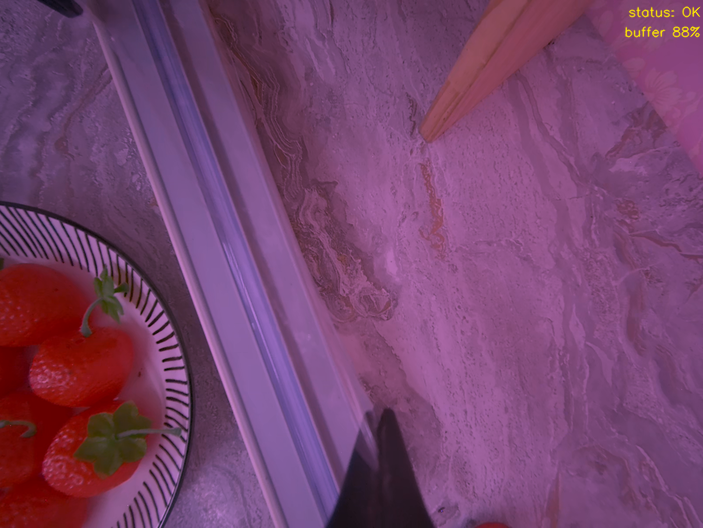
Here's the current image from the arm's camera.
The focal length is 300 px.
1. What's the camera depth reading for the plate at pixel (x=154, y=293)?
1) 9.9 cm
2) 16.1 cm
2) 16.1 cm
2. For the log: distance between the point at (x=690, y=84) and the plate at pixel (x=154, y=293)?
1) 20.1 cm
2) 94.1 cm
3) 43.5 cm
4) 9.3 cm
3) 43.5 cm
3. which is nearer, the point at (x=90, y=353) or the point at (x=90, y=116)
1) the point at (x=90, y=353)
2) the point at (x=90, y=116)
1) the point at (x=90, y=353)
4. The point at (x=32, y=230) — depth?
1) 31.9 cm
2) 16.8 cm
2) 16.8 cm
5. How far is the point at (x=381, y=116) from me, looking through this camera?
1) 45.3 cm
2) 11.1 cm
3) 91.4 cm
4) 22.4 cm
4) 22.4 cm
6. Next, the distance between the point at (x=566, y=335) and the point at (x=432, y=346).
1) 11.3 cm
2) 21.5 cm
1) 11.3 cm
